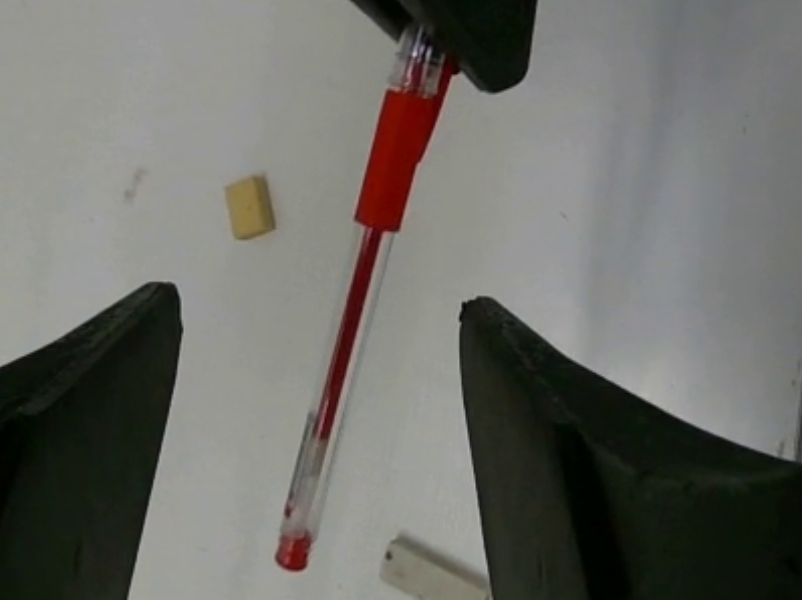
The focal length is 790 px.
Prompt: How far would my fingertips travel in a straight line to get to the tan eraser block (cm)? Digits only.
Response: 31.6

